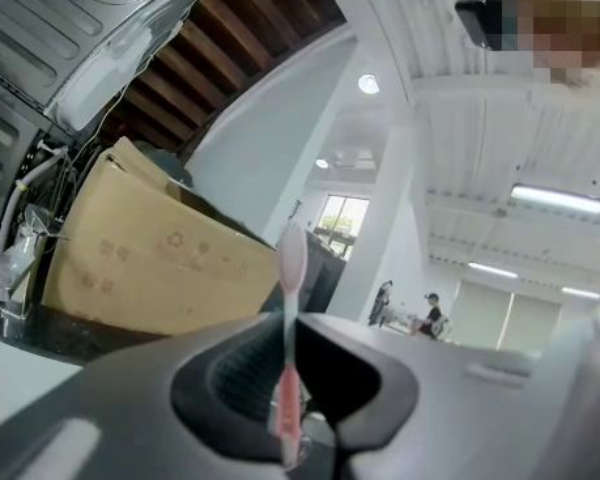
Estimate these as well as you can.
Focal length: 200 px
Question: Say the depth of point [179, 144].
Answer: 1.964 meters

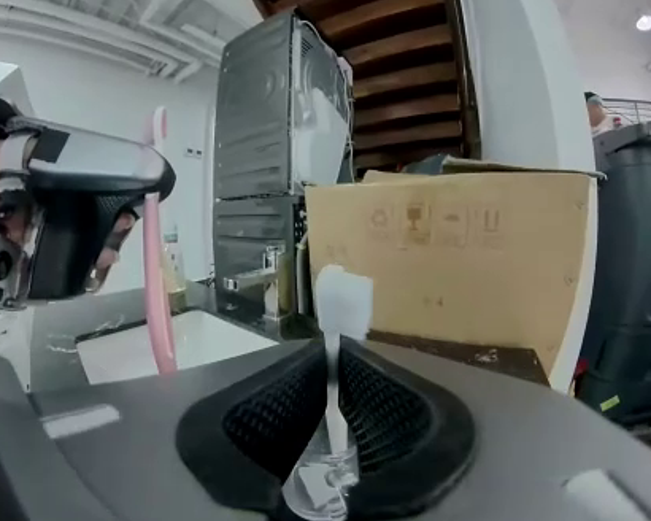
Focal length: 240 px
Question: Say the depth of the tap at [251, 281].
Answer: 0.463 meters

